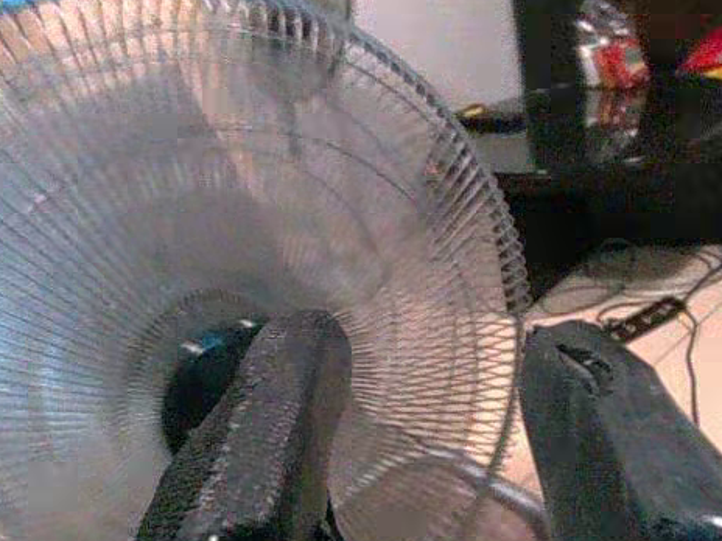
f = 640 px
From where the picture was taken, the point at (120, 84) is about 31 centimetres away.
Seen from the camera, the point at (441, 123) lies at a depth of 35 centimetres.
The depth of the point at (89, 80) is 30 centimetres.
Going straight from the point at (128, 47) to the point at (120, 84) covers 2 centimetres.
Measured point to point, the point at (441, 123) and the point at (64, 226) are 20 centimetres apart.
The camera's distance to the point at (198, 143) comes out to 33 centimetres.
